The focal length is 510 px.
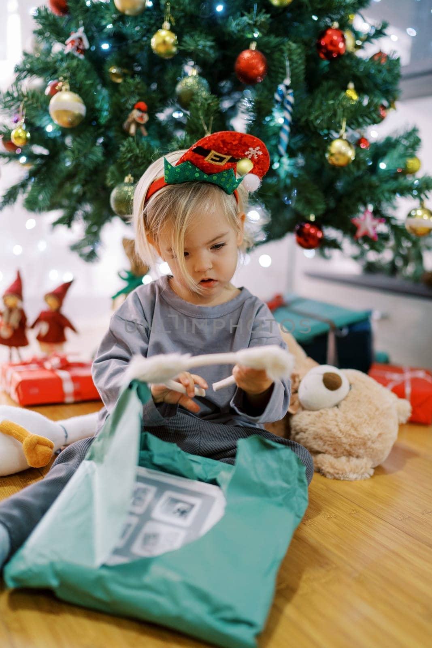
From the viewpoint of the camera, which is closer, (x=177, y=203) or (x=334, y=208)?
(x=177, y=203)

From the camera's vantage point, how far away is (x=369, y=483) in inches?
36.4

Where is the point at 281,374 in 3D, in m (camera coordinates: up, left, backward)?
(-0.06, -0.08, -0.60)

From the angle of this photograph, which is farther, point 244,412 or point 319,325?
point 319,325

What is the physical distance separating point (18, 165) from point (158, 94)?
0.36 metres

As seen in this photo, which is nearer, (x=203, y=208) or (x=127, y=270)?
(x=203, y=208)

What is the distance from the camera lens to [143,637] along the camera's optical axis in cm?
54

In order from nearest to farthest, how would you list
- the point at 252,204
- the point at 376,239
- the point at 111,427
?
the point at 111,427 < the point at 252,204 < the point at 376,239

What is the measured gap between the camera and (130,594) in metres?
0.53

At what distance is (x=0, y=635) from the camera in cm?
53

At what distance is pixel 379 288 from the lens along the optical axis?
70.8 inches

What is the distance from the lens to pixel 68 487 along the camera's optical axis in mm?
629

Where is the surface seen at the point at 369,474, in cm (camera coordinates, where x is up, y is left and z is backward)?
(-28, -28, -95)

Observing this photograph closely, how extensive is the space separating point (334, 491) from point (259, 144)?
589 millimetres

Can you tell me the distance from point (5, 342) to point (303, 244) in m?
0.78

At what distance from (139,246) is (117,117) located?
0.36 metres

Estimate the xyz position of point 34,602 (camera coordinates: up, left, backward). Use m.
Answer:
(-0.31, 0.20, -0.58)

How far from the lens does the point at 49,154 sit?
1.17 metres

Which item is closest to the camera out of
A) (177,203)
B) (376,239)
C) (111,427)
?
(111,427)

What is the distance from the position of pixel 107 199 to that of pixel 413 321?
1.09 meters

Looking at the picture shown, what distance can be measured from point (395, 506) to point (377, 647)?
333mm

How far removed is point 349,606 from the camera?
23.9 inches

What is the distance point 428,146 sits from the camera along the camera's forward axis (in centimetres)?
179
